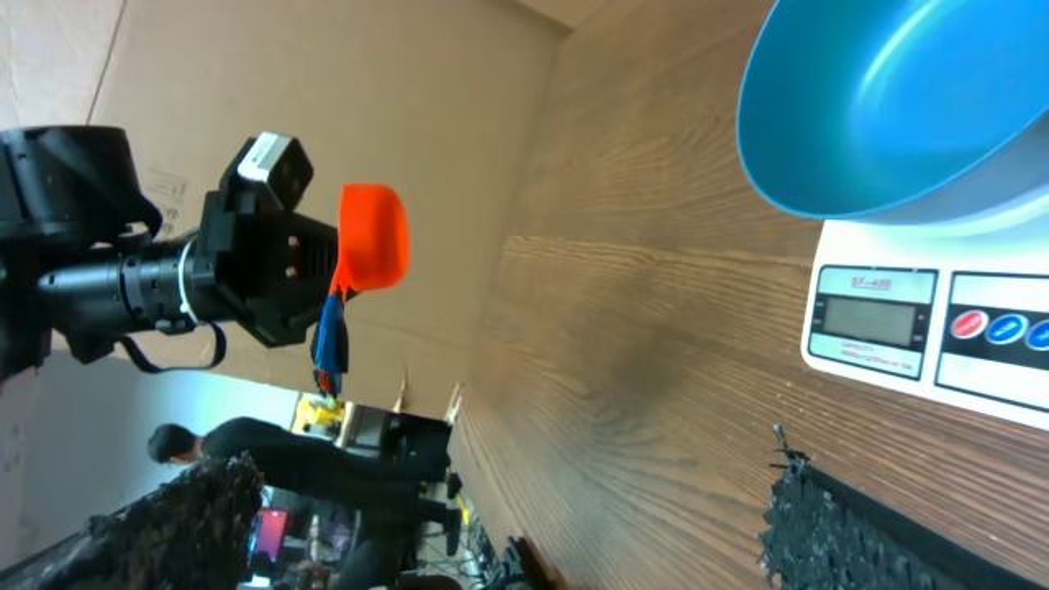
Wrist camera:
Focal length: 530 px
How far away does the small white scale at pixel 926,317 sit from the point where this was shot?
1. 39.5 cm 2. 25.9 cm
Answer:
2.
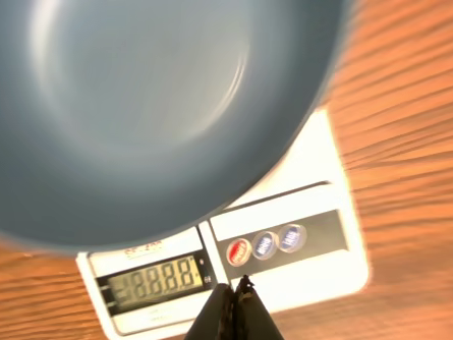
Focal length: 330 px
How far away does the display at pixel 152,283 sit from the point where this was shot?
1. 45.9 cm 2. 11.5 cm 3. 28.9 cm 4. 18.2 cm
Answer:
4.
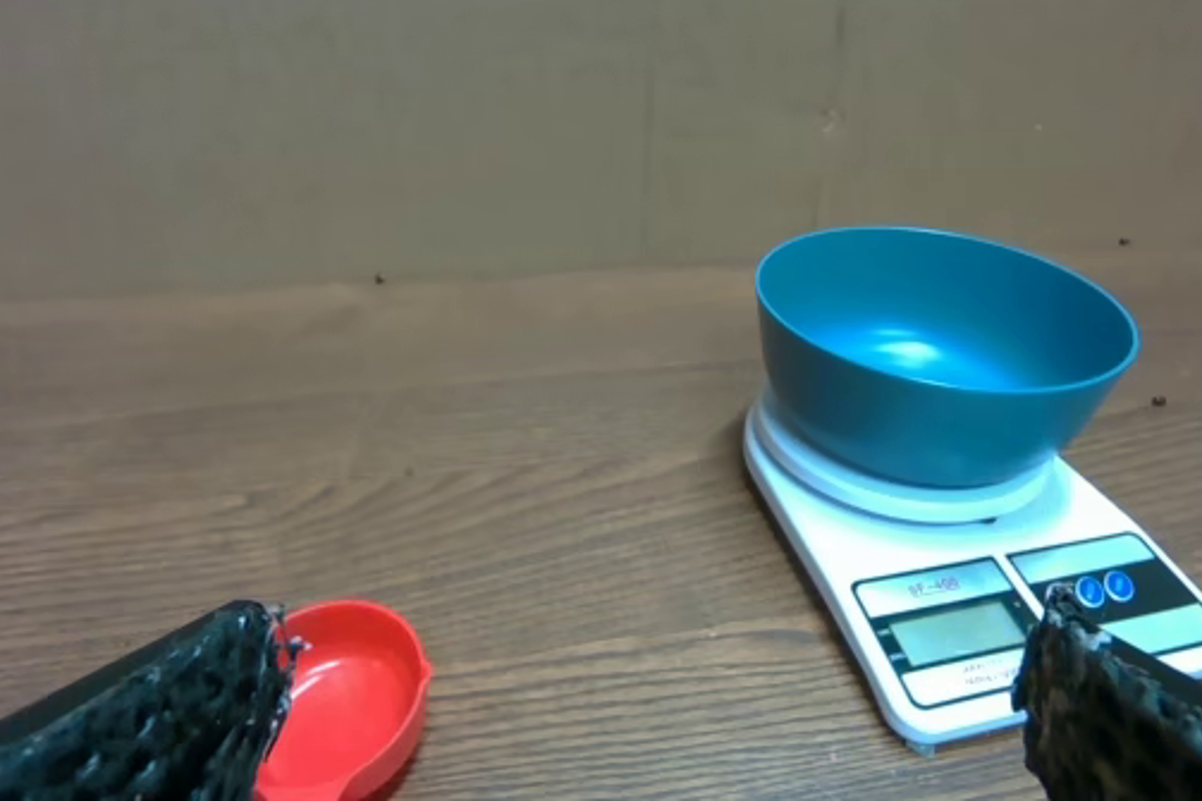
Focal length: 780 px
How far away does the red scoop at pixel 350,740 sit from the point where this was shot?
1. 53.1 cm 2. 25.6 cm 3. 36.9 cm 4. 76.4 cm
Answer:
2.
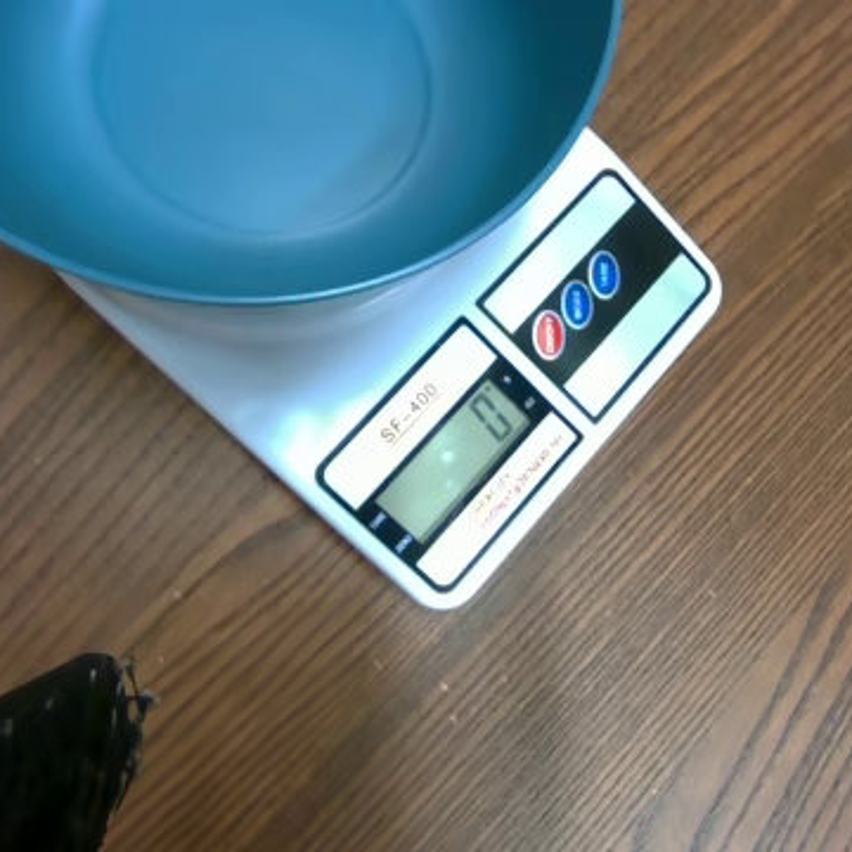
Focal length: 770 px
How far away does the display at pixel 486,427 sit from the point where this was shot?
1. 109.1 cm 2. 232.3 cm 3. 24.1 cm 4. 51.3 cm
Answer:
3.
